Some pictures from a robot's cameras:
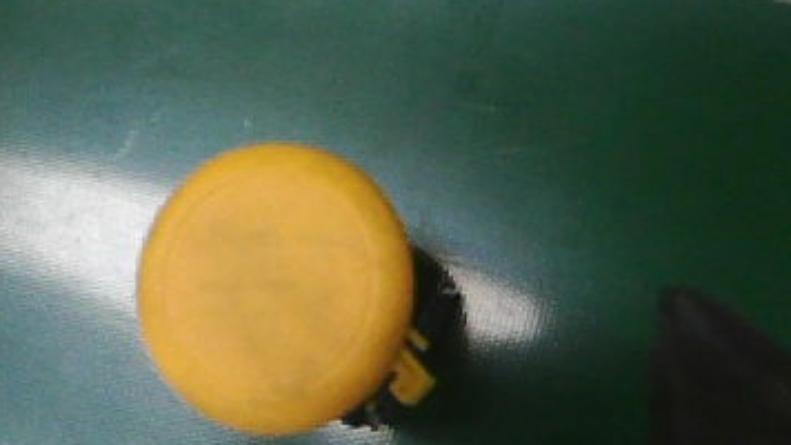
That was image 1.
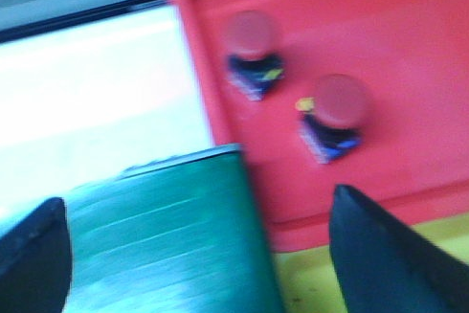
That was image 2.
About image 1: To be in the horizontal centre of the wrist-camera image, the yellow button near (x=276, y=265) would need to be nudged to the right.
